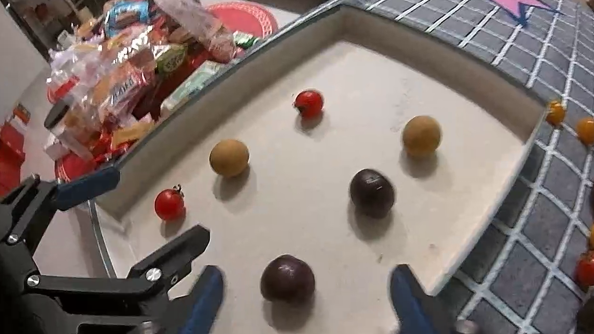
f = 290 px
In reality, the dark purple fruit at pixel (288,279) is three centimetres wide.
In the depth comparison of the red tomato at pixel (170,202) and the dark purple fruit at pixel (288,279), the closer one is the dark purple fruit.
